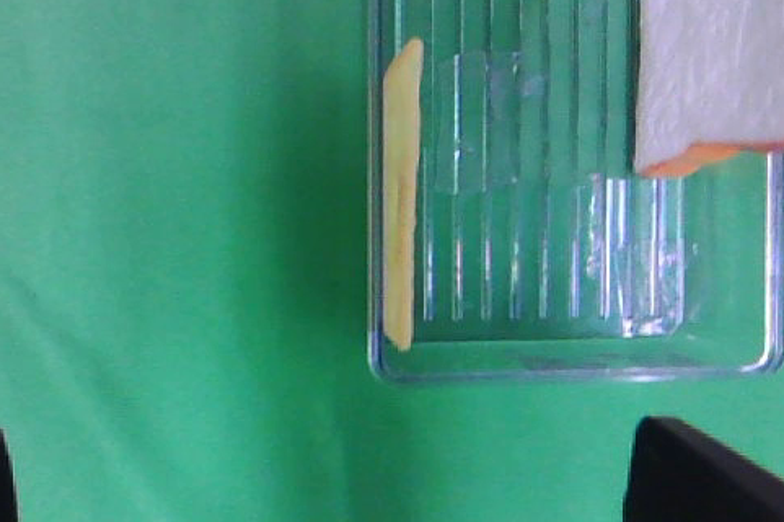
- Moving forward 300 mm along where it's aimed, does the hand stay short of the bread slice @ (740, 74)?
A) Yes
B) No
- B) No
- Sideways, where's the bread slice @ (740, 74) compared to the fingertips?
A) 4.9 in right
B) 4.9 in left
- A) 4.9 in right
